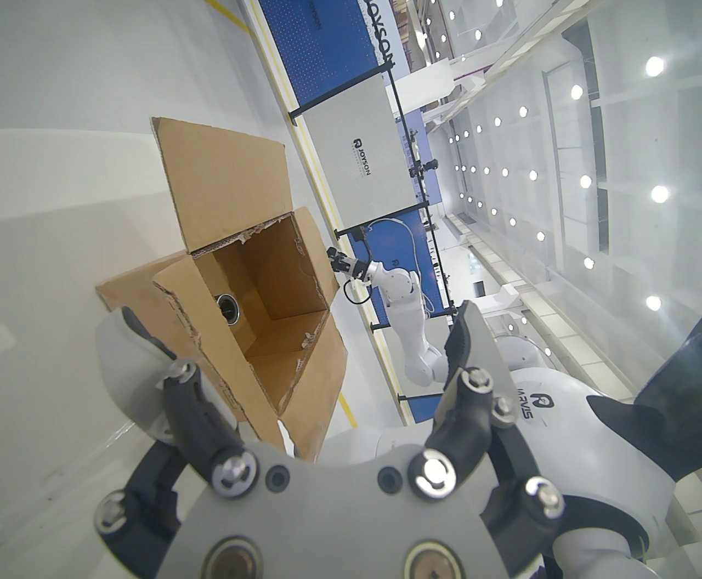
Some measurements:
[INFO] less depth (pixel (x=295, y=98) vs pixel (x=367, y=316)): pixel (x=295, y=98)
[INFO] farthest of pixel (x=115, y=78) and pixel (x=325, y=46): pixel (x=325, y=46)
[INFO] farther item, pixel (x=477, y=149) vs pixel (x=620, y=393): pixel (x=477, y=149)
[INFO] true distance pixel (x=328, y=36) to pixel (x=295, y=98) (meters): 0.6
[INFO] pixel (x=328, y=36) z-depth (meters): 2.4
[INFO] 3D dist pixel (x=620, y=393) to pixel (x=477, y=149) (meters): 6.3
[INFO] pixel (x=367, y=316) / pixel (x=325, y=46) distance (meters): 3.1
